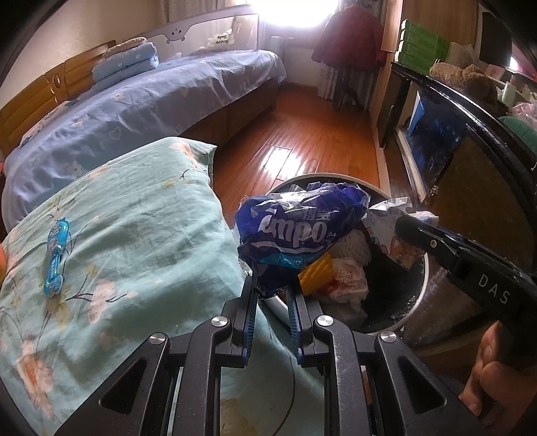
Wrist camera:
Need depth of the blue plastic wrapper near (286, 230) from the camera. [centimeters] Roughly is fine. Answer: 10 centimeters
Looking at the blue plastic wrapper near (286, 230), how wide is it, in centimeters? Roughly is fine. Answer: 4 centimeters
